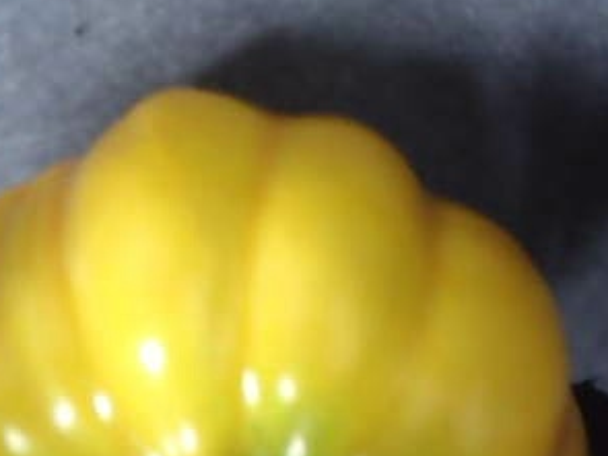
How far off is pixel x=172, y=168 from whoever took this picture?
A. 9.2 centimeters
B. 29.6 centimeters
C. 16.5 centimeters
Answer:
A. 9.2 centimeters
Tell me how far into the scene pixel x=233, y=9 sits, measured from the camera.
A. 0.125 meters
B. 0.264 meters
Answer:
A. 0.125 meters
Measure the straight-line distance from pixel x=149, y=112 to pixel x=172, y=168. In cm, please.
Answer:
0.9 centimeters.
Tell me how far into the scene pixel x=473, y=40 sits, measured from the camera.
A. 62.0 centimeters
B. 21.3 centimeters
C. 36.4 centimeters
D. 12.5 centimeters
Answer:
D. 12.5 centimeters
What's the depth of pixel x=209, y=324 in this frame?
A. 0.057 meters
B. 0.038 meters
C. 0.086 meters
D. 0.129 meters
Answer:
C. 0.086 meters
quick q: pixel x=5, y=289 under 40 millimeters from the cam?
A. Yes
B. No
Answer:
B. No
